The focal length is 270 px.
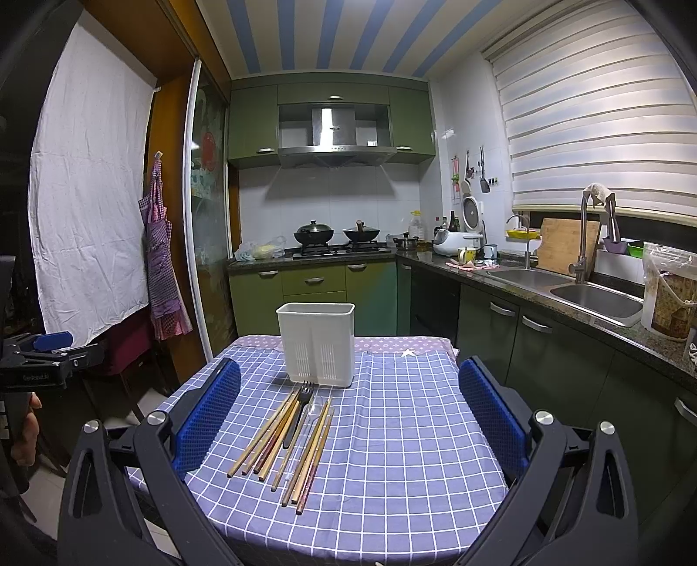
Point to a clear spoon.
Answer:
[307,425]

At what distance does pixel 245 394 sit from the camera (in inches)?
19.23

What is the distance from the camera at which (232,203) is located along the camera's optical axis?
209.3cm

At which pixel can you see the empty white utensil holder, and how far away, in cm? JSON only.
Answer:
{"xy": [317, 344], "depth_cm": 49.9}

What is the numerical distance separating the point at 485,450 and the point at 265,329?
191.7 cm

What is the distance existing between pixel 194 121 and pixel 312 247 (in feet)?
4.413

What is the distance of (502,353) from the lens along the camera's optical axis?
88.2 cm

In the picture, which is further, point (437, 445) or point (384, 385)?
point (384, 385)

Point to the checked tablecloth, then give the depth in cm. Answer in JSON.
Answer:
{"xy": [400, 436], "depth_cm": 36.8}

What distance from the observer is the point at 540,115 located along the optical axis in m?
1.003

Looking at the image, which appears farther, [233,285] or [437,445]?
[233,285]

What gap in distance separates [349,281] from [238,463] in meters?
1.758

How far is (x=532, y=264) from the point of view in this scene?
1.190m

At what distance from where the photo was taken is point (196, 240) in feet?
4.505

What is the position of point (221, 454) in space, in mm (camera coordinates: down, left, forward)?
(256, 192, 321)

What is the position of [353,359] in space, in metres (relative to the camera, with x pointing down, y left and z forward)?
(0.147, -0.014, 0.534)

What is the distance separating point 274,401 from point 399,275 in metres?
1.646

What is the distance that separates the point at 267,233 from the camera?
2365 millimetres

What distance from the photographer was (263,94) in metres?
1.734

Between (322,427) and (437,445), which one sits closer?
(437,445)
